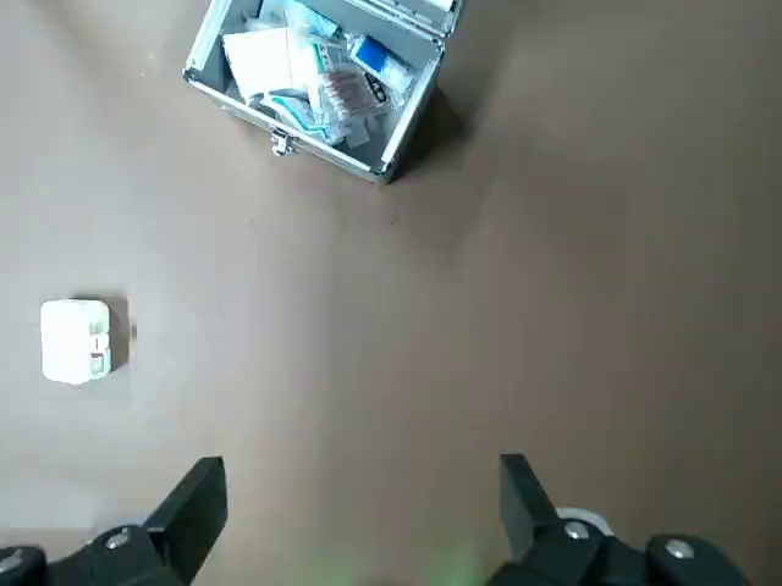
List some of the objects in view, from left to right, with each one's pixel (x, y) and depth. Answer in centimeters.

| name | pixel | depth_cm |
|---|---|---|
| clear plastic bag | [339, 92] | 56.9 |
| blue and white packet | [370, 55] | 57.9 |
| silver metal box | [418, 32] | 50.3 |

